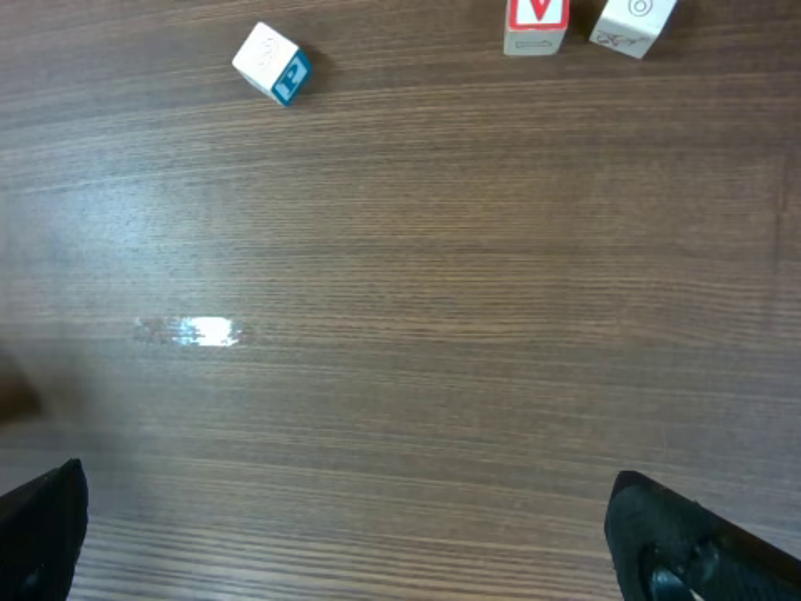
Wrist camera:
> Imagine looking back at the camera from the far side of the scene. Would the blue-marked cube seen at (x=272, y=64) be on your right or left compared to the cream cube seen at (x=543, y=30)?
Right.
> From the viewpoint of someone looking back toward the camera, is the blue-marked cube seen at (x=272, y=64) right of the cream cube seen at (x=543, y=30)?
Yes.
